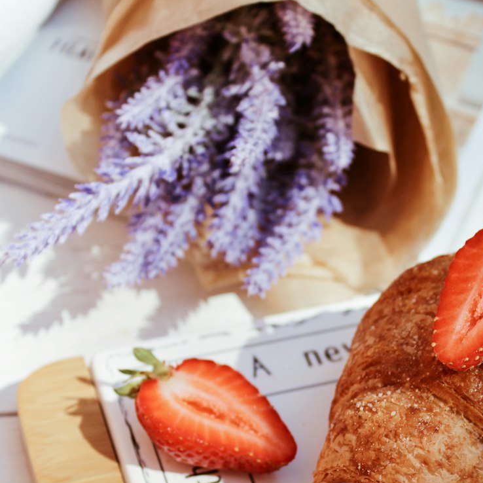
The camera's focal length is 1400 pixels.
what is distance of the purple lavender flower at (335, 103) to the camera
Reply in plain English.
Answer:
The purple lavender flower at (335, 103) is at a depth of 16.0 inches.
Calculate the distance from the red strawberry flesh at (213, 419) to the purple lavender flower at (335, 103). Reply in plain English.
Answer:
A string stretched from the red strawberry flesh at (213, 419) to the purple lavender flower at (335, 103) would measure 4.4 inches.
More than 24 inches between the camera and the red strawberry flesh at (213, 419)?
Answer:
No.
